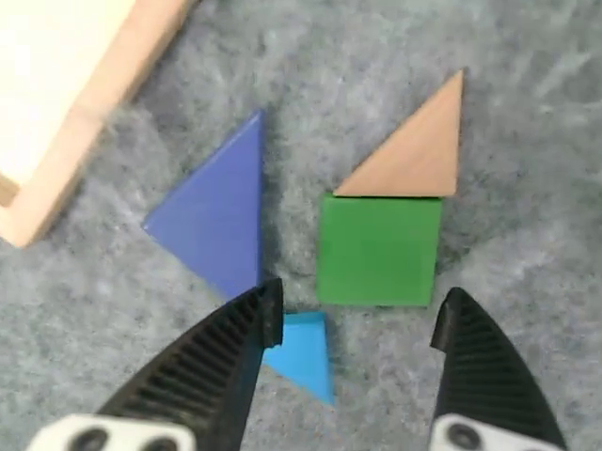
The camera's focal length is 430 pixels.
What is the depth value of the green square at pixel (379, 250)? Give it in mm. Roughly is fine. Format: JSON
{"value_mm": 129}
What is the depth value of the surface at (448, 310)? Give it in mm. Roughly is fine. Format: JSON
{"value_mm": 110}
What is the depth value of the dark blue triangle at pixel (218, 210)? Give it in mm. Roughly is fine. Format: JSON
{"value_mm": 125}
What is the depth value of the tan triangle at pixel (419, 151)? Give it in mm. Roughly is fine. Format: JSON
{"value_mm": 121}
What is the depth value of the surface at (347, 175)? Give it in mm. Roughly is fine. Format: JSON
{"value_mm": 130}
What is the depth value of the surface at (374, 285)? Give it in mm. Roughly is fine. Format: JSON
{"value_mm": 132}
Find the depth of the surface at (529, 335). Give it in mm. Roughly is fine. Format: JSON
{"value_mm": 150}
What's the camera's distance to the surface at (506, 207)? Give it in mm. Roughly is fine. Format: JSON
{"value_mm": 133}
